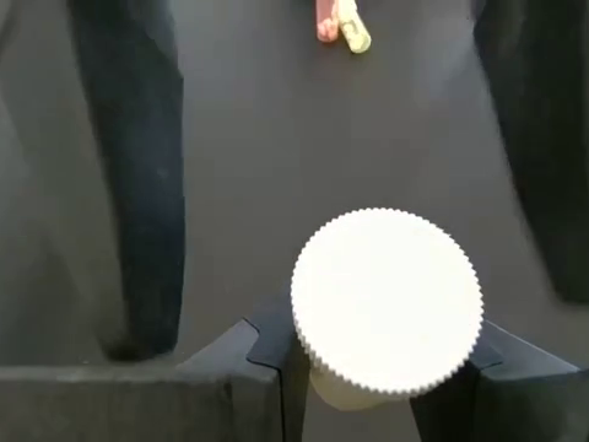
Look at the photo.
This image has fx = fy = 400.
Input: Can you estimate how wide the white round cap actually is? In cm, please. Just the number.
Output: 2.7
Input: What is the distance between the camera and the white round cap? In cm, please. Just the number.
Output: 5.8
